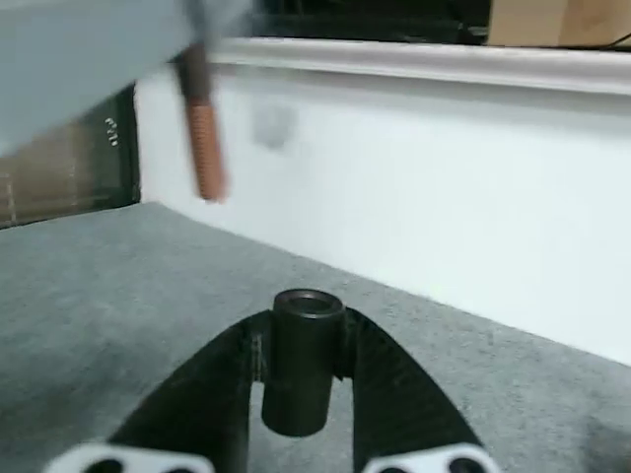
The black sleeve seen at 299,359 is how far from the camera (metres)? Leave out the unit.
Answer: 0.109
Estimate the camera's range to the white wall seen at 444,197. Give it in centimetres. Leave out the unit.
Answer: 46.7
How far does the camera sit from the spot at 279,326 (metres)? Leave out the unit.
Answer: 0.111
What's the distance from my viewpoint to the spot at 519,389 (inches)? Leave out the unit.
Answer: 14.1
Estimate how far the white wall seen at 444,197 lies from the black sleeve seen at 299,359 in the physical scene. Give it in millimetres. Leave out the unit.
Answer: 387
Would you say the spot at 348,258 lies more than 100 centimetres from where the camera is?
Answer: no
